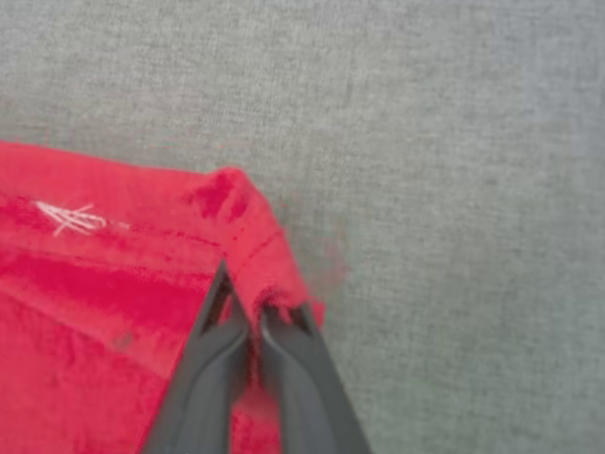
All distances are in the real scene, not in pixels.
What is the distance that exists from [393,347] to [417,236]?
0.03 meters

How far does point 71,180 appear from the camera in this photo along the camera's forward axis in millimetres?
149

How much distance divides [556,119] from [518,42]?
0.03 m

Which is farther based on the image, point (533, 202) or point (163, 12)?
point (163, 12)

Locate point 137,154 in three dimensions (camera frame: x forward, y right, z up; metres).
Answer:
(0.153, -0.057, 0.025)

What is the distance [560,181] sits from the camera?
141 millimetres

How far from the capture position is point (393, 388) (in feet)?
0.43

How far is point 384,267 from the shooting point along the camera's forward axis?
139mm

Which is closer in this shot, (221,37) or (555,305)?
(555,305)

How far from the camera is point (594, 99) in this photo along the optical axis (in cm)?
14.6

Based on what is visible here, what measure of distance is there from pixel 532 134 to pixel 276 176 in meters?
0.08

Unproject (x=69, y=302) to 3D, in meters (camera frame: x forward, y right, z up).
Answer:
(0.146, -0.079, -0.026)

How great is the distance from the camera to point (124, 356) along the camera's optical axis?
0.461 feet

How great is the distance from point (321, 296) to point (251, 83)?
0.08 meters

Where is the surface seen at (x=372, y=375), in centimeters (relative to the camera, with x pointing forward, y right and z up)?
(13.3, 2.0, -4.3)

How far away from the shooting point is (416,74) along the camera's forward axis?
0.15 meters

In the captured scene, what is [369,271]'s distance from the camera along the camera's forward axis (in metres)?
0.14

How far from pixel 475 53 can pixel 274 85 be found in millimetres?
65

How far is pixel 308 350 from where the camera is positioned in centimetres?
7.6

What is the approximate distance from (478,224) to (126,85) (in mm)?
128

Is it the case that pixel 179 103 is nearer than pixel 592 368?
No
